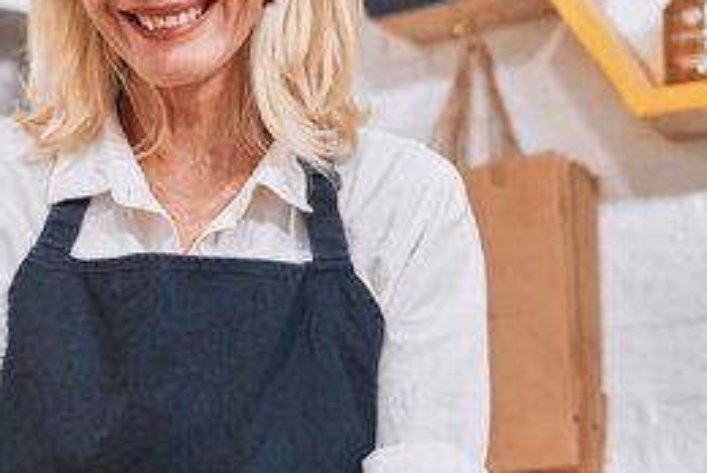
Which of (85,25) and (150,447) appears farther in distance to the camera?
(85,25)

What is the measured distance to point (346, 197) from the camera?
162 cm

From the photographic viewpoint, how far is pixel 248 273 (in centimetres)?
154

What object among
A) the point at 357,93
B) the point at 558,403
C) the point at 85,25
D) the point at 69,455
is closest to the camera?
the point at 69,455

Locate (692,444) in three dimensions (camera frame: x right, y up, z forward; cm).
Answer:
(47, -29, 243)

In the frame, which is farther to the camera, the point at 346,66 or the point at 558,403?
the point at 558,403

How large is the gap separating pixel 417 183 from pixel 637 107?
2.71 feet

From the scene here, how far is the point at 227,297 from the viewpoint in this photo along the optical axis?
4.99 ft

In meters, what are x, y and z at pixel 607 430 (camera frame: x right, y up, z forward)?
(0.36, -0.28, 2.47)

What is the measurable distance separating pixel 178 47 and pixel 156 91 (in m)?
0.10

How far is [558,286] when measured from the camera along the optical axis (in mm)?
2349

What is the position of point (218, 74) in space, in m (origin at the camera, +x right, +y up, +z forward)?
(-0.13, 0.16, 1.68)

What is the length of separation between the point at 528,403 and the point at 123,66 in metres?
0.88

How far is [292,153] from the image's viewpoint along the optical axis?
1615 millimetres

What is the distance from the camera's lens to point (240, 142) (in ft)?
5.51

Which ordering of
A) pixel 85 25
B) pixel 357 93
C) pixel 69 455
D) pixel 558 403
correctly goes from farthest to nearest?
pixel 357 93, pixel 558 403, pixel 85 25, pixel 69 455

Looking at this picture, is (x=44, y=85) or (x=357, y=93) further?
(x=357, y=93)

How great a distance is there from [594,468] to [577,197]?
1.25ft

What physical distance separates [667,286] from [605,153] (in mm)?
225

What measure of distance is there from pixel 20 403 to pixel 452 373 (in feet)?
1.27

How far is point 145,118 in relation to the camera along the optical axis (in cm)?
169

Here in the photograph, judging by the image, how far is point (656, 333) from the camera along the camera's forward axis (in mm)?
2480

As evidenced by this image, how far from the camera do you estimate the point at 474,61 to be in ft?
8.71
